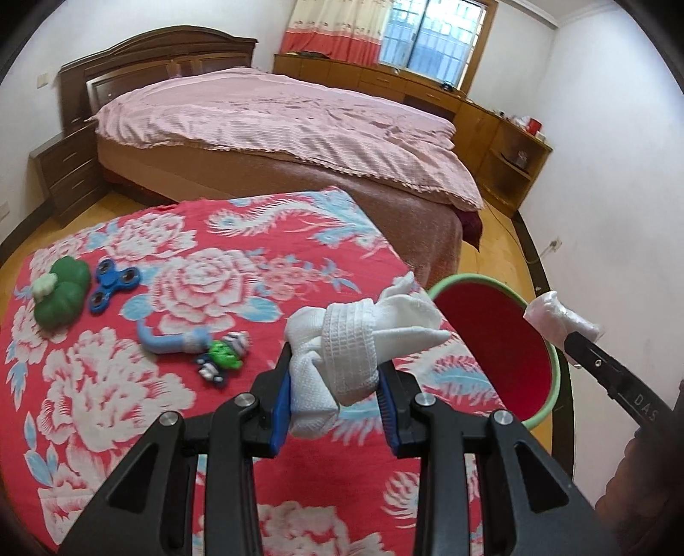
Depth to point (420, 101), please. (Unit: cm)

225.3 cm

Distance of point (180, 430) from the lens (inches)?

2.3 in

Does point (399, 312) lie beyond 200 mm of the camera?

nope

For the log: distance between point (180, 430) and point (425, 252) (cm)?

74.6 cm

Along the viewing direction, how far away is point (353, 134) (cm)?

74.2 cm

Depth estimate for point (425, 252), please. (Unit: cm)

73.1 cm

